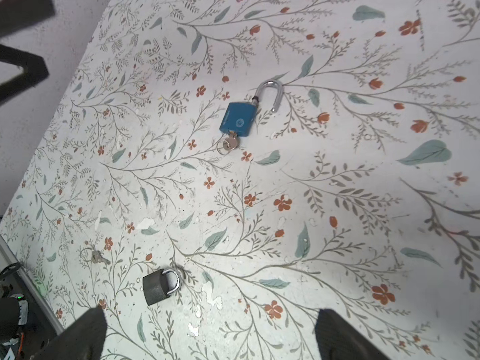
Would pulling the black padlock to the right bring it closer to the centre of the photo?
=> yes
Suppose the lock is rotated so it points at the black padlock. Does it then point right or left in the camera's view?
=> left
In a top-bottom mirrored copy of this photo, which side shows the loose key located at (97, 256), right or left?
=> left
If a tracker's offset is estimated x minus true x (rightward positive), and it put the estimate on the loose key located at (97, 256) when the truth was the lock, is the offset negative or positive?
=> negative
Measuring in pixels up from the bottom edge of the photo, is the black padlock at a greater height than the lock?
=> no
